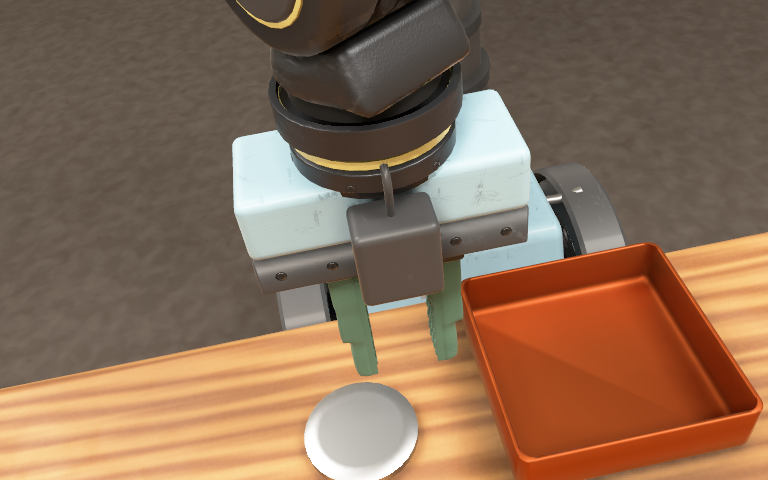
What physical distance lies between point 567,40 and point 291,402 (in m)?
1.965

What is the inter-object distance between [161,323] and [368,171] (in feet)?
4.473

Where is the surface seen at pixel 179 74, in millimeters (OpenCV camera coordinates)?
(-649, -525, 2280)

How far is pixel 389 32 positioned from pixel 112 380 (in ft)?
1.104

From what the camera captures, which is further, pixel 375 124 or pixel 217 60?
pixel 217 60

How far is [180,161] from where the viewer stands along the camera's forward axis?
193.5 centimetres

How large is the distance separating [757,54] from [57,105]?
2.066m

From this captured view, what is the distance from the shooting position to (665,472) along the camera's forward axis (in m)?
0.380

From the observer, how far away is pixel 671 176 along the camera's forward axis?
1.674m

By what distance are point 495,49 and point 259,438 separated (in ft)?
6.336

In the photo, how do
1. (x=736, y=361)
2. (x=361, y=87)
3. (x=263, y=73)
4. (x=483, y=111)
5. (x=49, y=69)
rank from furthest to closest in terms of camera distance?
(x=49, y=69)
(x=263, y=73)
(x=736, y=361)
(x=483, y=111)
(x=361, y=87)

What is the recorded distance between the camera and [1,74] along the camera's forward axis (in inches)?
95.03

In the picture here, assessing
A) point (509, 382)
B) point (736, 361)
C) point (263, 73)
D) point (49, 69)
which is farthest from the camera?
point (49, 69)

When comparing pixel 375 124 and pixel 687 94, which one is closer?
pixel 375 124

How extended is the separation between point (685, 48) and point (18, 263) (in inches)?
73.71

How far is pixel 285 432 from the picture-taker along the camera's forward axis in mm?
423

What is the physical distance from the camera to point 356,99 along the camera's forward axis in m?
0.222

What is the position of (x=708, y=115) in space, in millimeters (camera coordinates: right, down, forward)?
(825, -316, 1825)

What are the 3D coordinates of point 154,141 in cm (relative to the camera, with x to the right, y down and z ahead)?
(-64.5, -27.7, 201.9)

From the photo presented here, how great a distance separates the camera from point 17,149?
6.781 feet

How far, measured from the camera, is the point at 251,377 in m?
0.455

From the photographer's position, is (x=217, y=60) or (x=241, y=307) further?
(x=217, y=60)

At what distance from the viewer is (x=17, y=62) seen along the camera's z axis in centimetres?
246.5
